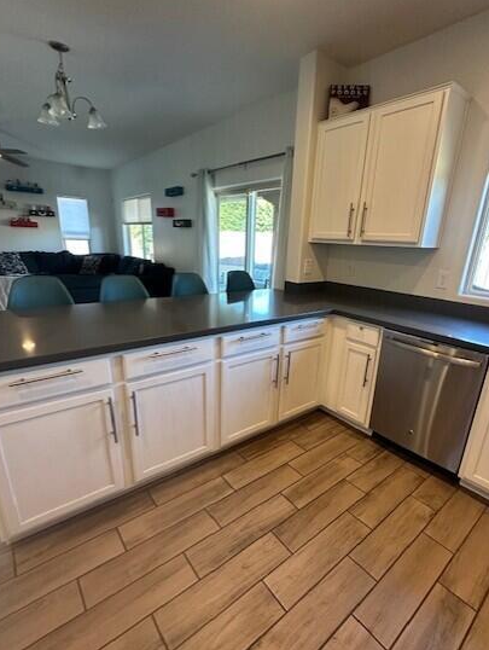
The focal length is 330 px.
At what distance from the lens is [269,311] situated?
222cm

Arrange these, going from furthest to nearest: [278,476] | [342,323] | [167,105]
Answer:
[167,105] → [342,323] → [278,476]

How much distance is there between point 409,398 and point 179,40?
2.99 m

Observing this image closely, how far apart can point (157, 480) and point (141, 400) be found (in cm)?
60

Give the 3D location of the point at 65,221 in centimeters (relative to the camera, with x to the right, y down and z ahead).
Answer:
(-400, -229, 770)

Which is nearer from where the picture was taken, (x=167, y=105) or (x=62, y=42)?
(x=62, y=42)

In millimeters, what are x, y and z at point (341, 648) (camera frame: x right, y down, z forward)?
(349, 1168, 1090)

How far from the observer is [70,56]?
2864 mm

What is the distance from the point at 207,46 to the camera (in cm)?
256

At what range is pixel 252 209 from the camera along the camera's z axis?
4.13m

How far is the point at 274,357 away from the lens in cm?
217

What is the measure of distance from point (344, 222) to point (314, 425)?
5.25 ft

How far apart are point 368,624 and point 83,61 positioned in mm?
4185

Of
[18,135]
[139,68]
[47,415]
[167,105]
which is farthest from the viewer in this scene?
[18,135]

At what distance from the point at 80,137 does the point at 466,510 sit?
21.1 feet

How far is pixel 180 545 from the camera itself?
151 centimetres

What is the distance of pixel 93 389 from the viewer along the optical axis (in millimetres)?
1498

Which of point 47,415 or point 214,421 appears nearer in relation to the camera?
point 47,415

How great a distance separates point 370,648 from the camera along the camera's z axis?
109cm

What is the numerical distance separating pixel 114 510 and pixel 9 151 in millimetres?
4816

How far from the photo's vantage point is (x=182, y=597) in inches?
50.1

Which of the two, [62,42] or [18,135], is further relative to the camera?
[18,135]

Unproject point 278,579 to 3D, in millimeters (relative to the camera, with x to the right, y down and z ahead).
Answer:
(148, 1104, 1340)
